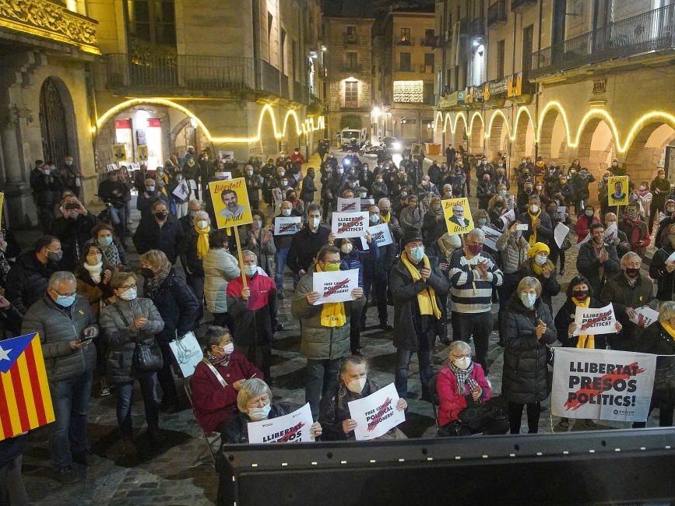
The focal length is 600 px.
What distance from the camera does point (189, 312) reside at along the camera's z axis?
6544mm

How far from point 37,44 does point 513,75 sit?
2155 cm

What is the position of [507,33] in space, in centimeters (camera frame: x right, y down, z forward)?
(938, -1214, 3288)

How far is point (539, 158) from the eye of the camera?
81.0 ft

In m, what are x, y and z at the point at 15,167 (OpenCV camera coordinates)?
(-8.74, -2.31, 16.48)

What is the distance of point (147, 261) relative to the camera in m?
6.26

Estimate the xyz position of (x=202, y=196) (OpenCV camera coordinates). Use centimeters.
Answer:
(-521, -217, 2321)

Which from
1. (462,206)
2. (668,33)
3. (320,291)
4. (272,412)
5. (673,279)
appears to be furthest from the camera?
(668,33)

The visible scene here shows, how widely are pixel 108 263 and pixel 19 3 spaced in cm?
1103

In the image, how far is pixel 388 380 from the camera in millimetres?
7637

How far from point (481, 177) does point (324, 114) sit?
201ft

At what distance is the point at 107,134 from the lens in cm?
2502

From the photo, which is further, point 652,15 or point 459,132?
point 459,132

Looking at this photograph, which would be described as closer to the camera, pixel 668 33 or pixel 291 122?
pixel 668 33

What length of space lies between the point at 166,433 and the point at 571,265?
10.2 metres

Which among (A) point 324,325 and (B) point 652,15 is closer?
(A) point 324,325

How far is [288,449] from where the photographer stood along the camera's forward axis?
92.6 inches

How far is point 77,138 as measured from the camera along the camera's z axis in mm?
20775

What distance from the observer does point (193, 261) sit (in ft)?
29.1

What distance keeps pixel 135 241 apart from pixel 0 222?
1.89 metres

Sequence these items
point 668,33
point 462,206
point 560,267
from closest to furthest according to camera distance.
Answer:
1. point 462,206
2. point 560,267
3. point 668,33

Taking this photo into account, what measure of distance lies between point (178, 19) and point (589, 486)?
24725mm

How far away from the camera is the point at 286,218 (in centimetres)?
1047
